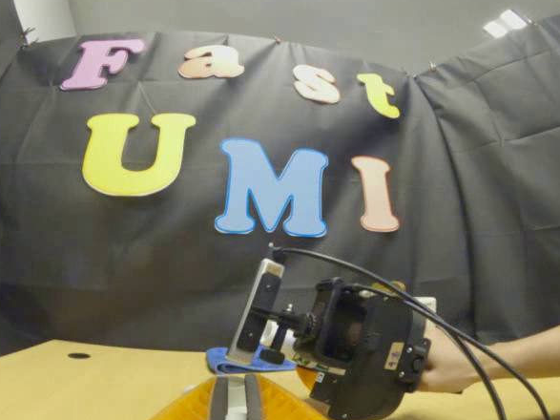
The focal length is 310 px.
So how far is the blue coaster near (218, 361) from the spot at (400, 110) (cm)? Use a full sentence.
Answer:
The vector from the blue coaster near (218, 361) to the spot at (400, 110) has a length of 128.1 cm.
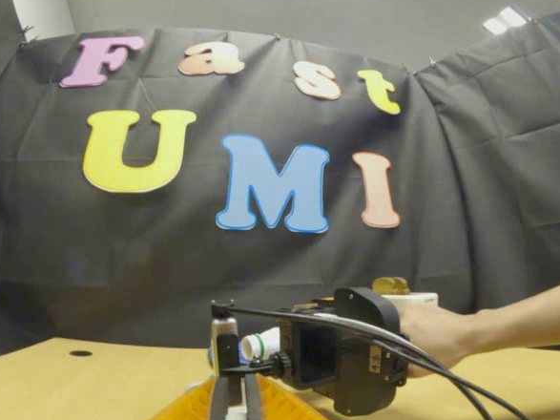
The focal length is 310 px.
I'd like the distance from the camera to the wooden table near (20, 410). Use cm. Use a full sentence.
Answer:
In camera coordinates, the wooden table near (20, 410) has a depth of 20.7 cm.
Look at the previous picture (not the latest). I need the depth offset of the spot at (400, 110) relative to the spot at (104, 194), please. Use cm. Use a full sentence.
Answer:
The difference in camera distance, the spot at (400, 110) minus the spot at (104, 194), is 44.9 cm.
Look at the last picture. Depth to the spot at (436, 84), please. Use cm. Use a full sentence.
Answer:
The spot at (436, 84) sits 120.4 cm from the camera.
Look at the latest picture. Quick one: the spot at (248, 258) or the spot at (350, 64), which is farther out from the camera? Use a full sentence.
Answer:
Between the spot at (350, 64) and the spot at (248, 258), the greater distance from the camera belongs to the spot at (350, 64).
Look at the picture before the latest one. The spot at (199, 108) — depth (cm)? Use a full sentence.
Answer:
Measured from the camera, the spot at (199, 108) is 95.2 cm away.
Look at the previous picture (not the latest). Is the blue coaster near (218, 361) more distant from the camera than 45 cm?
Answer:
Yes.
